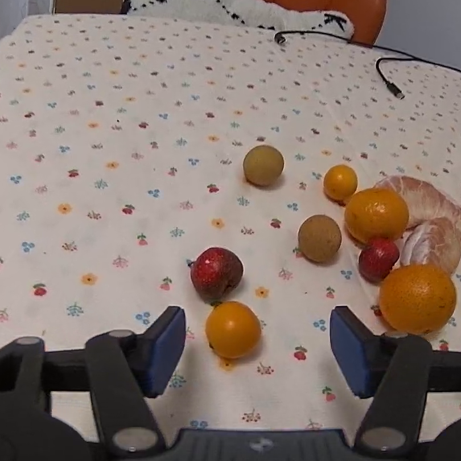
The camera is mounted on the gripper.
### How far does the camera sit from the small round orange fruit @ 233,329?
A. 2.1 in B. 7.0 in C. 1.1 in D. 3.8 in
B. 7.0 in

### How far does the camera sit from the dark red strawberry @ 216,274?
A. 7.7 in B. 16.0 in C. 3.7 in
A. 7.7 in

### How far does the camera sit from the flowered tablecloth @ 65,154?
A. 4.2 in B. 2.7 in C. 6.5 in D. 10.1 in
D. 10.1 in

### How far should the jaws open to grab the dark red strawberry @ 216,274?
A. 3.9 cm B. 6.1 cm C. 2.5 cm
C. 2.5 cm

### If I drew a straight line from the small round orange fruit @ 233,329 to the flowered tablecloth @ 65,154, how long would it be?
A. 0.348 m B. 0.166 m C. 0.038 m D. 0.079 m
B. 0.166 m

